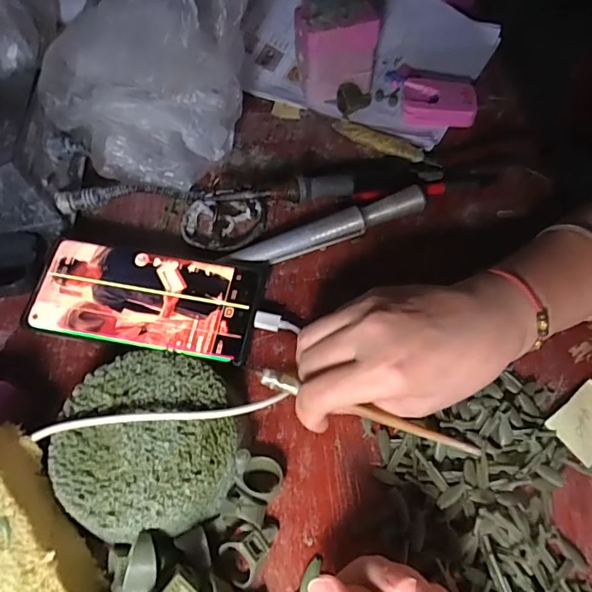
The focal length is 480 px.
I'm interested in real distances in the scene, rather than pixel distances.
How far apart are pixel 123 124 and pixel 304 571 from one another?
0.353 meters

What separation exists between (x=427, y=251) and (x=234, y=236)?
6.46 inches

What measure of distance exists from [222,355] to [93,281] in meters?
0.113

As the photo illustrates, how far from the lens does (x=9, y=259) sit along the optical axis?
399 millimetres

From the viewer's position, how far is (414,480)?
283mm

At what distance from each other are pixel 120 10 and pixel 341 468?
1.102 ft

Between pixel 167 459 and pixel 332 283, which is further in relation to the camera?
pixel 332 283

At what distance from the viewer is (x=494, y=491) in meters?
0.276

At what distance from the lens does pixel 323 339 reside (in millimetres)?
278

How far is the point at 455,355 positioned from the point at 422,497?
3.56 inches

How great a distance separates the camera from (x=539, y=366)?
0.328 m

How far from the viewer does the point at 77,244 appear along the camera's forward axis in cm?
37.4

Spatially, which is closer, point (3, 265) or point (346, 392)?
point (346, 392)

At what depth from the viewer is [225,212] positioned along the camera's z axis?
0.417 meters

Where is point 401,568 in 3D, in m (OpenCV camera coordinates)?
(0.048, 0.124, 0.217)

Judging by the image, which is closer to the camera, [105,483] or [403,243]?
[105,483]

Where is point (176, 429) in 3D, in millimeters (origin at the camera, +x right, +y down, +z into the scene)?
(-67, 75, 277)

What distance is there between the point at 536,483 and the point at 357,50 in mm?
402

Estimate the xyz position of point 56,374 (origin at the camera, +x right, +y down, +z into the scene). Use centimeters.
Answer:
(-16.8, 5.5, 35.2)

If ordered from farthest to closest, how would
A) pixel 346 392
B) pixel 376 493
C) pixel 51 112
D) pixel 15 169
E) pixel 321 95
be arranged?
pixel 321 95
pixel 51 112
pixel 15 169
pixel 376 493
pixel 346 392

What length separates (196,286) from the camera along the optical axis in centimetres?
35.6

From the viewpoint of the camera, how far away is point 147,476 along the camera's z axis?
0.267m

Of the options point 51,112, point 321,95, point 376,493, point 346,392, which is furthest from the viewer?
point 321,95
